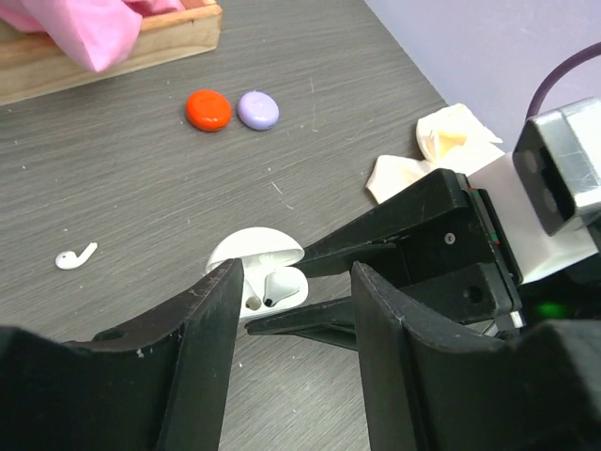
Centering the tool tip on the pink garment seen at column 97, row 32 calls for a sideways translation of 0.18 meters to the left.
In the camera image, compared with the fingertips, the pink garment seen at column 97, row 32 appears higher.
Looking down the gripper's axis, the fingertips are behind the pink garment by 0.25 meters.
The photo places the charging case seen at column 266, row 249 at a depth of 0.17 meters.
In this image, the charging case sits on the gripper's left.
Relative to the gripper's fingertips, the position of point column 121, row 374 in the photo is lower.
